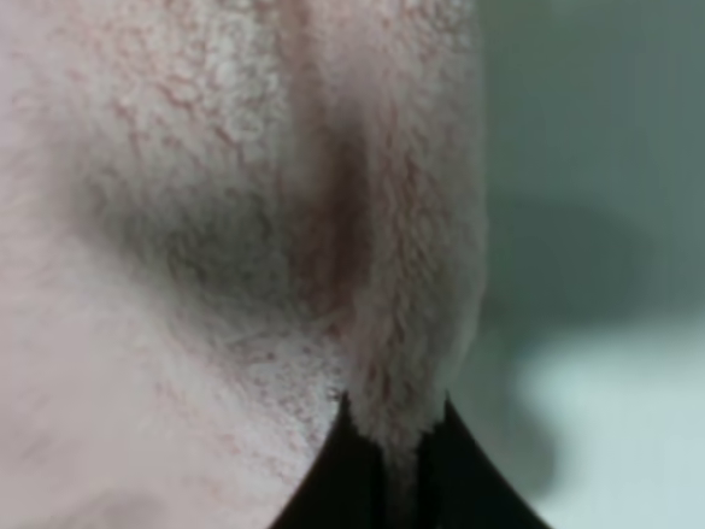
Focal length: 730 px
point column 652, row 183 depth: 13.3 cm
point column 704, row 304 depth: 14.2 cm
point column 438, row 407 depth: 11.1 cm
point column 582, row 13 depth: 12.3 cm
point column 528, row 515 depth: 8.6 cm
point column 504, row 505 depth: 8.7 cm
